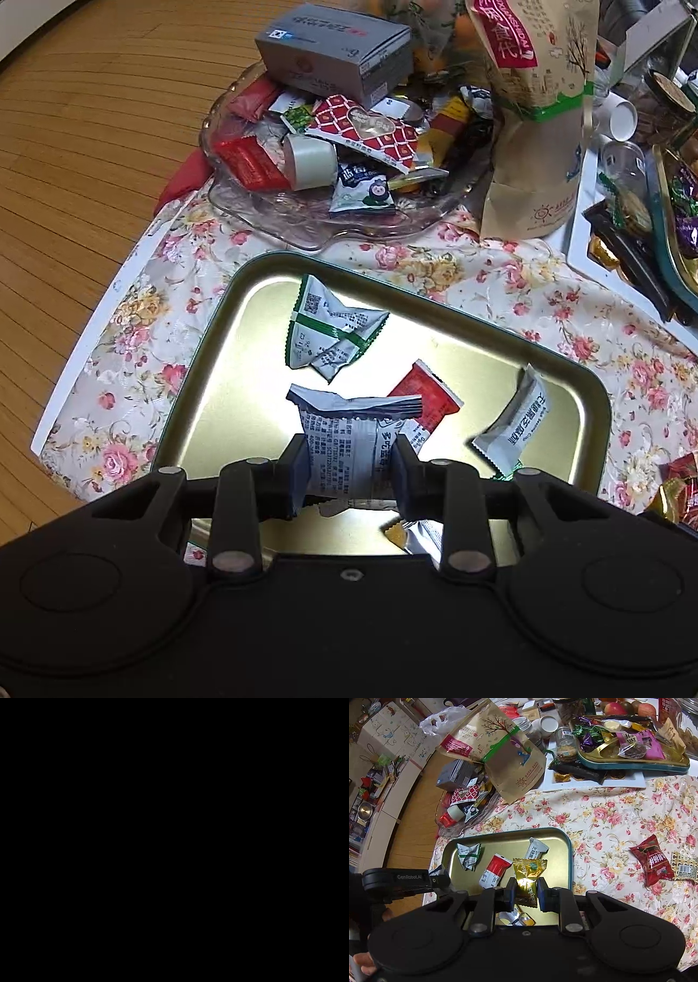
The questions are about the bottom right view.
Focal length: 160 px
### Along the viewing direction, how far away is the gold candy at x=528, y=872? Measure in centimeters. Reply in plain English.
About 13.9 centimeters.

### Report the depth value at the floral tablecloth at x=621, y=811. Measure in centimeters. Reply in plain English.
About 27.8 centimeters from the camera.

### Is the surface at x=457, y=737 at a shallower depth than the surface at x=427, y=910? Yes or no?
No

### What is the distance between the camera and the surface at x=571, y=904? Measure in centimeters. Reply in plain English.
7.5 centimeters or so.

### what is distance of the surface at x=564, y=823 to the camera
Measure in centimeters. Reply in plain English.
Close to 32.2 centimeters.

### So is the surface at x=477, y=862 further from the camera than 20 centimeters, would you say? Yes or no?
Yes

